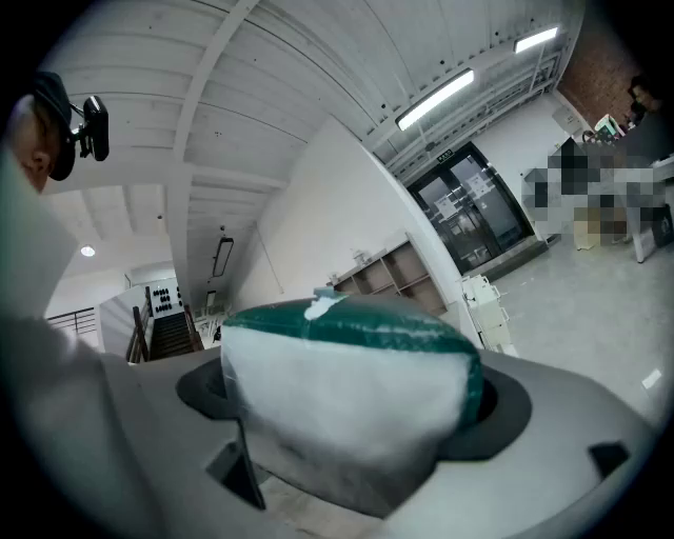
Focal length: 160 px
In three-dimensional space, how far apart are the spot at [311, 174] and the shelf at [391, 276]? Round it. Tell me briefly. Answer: ~1.4 m
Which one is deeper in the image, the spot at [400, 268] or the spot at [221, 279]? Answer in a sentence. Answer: I think the spot at [221, 279].
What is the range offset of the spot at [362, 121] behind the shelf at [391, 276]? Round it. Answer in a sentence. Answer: My estimate is 0.5 m.
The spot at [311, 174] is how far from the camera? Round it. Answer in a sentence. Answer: The camera is 1.6 m from the spot at [311, 174].
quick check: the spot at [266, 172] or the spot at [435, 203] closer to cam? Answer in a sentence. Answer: The spot at [266, 172] is closest.
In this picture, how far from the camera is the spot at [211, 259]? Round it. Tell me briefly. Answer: 2.7 m or so.
